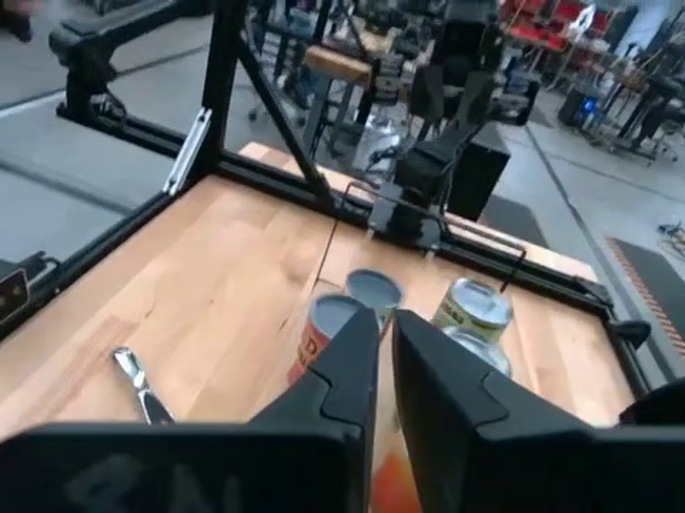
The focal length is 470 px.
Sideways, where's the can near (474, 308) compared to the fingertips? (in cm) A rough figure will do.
12 centimetres to the right
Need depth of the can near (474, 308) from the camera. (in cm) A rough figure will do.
43 centimetres
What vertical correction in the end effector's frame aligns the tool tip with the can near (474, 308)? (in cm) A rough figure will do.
14 centimetres down
